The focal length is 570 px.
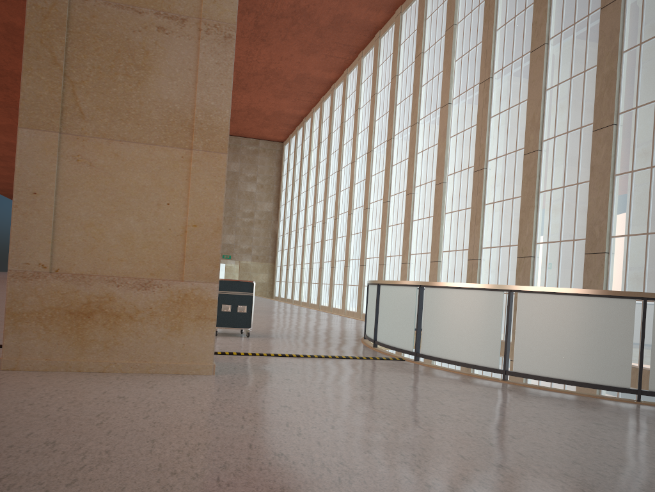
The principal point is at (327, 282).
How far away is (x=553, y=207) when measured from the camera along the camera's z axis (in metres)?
17.8

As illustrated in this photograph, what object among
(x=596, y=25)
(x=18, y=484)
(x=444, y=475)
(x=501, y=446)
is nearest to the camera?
(x=18, y=484)

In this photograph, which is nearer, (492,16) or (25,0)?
(492,16)

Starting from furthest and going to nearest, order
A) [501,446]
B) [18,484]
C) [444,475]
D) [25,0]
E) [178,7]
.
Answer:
1. [25,0]
2. [178,7]
3. [501,446]
4. [444,475]
5. [18,484]

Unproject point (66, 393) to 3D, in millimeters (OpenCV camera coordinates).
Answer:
(-3195, 1352, 6939)

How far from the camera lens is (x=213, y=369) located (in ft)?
29.5

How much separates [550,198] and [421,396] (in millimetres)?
12040

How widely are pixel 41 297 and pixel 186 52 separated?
4347mm

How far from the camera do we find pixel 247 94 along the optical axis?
4816 centimetres

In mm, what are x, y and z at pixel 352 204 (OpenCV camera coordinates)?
(1637, -5211, 37637)

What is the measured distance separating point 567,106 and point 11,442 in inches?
693

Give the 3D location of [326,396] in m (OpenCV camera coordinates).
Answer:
(-0.01, 1.57, 7.88)

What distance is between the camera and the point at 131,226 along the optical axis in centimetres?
868

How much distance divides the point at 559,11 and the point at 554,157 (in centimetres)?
476

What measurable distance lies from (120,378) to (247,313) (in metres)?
7.23

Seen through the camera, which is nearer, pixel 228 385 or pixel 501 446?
pixel 501 446

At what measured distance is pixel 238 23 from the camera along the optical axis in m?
35.0

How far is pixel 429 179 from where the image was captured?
26.7 metres

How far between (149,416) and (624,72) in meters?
15.4

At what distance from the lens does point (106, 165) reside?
8567 millimetres

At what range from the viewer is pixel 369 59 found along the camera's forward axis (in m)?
36.5

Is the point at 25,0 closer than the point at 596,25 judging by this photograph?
No

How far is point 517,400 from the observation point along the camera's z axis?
28.0 feet
